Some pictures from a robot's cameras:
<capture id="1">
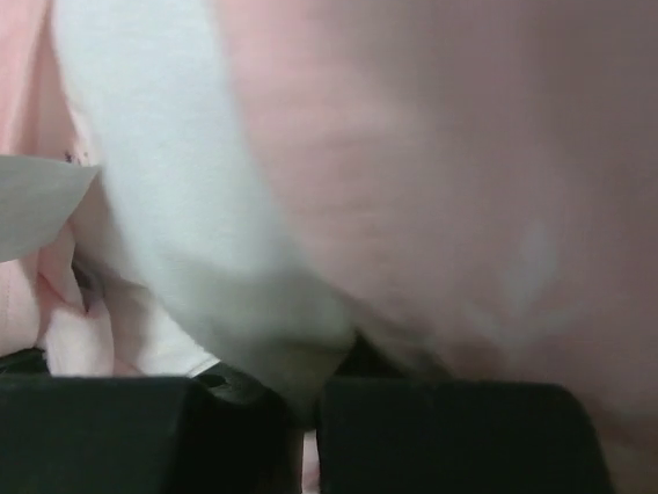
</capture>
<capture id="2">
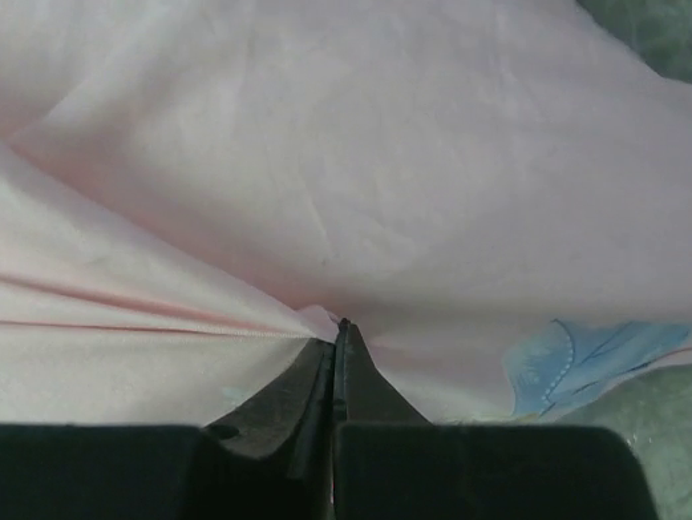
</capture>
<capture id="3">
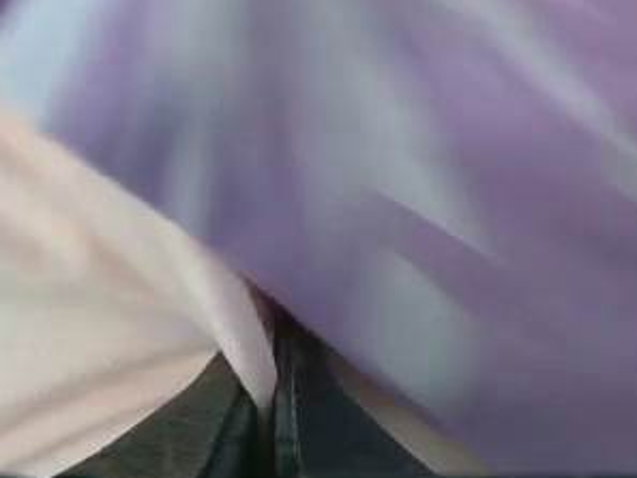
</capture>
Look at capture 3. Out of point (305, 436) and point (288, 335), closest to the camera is point (305, 436).
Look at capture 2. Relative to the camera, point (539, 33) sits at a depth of 22.1 cm.
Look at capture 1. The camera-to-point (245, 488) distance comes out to 5.4 cm.
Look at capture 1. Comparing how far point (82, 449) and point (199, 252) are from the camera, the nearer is point (82, 449).
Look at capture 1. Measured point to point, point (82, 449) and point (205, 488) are 1.2 cm apart.
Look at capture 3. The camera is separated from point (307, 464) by 8.3 cm.
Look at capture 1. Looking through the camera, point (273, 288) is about 11.0 cm away.
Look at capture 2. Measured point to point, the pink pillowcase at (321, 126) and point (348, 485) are 19.8 cm apart.
